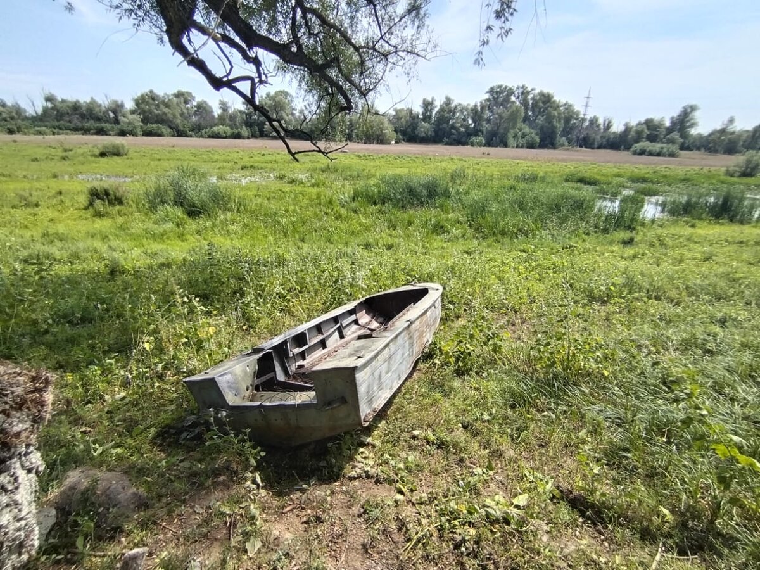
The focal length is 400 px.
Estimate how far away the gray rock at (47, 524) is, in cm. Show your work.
Endpoints: (39, 508), (43, 542)
Real span ≈ 20.9 cm
Apparent span = √((43 - 39)² + (542 - 508)²) = 34 px
Distance = focal length × real span / apparent span = 400 × 20.9 / 34 = 245.9 cm
